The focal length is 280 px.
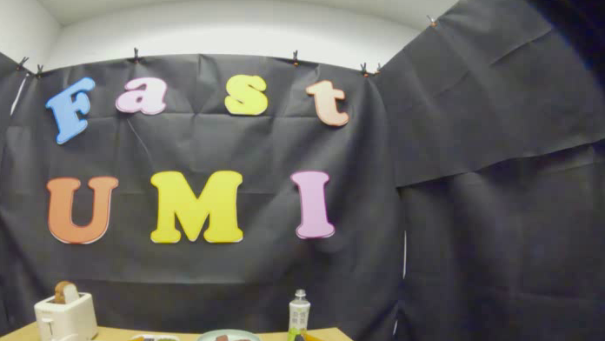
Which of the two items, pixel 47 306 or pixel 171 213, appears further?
pixel 171 213

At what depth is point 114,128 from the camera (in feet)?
3.152

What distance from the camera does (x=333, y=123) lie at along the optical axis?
1306 mm

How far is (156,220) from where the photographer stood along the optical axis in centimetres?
91.2

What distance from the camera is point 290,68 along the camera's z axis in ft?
4.487

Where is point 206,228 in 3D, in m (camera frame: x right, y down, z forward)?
(-0.353, 0.242, 0.972)

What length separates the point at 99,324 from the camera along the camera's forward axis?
0.682m

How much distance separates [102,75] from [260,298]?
4.461 ft

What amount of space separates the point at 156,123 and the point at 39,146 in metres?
0.548

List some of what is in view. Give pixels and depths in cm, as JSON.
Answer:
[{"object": "small green-and-white bottle", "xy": [298, 316], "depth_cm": 69.0}, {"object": "white toaster", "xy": [66, 319], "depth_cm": 41.1}]

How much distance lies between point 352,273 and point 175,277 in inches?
28.45

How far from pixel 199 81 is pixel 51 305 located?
1.161 metres

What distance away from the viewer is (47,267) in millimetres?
669

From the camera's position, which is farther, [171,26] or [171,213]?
[171,26]

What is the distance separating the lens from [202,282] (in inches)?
35.04

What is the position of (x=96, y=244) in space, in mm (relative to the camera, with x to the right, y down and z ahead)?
(-746, 281, 791)

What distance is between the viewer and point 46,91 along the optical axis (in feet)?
2.906

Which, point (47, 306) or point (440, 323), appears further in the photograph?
point (440, 323)
